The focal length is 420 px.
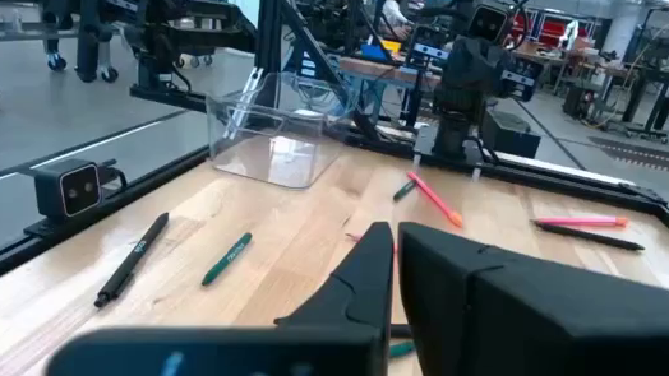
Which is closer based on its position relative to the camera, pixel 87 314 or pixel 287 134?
pixel 87 314

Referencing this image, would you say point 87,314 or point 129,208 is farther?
point 129,208

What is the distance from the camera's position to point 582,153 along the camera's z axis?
3531 mm

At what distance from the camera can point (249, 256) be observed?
1.356 feet

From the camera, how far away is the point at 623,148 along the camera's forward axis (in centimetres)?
392.6

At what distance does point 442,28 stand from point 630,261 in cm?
39.5

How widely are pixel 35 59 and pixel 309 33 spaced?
480.1 centimetres

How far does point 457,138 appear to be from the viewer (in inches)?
28.66

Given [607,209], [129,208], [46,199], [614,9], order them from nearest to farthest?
[46,199]
[129,208]
[607,209]
[614,9]

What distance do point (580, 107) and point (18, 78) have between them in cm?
566.3

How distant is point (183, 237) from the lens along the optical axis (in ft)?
1.405

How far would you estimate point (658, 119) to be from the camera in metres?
4.280

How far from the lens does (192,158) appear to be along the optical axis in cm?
60.4

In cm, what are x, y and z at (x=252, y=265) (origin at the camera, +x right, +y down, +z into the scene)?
(-7.7, 7.4, 40.1)

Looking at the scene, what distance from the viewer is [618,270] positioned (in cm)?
48.9

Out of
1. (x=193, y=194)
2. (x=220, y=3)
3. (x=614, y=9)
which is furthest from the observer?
(x=614, y=9)

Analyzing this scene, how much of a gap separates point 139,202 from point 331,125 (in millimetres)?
261

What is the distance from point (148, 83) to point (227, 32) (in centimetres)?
18.9

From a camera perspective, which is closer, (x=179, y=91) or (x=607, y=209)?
(x=607, y=209)

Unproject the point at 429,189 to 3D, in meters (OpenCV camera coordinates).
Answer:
(0.148, 0.002, 0.637)

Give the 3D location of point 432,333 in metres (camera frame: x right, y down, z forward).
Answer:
(0.020, 0.029, 0.083)

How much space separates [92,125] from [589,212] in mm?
3363

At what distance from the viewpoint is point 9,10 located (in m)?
3.405
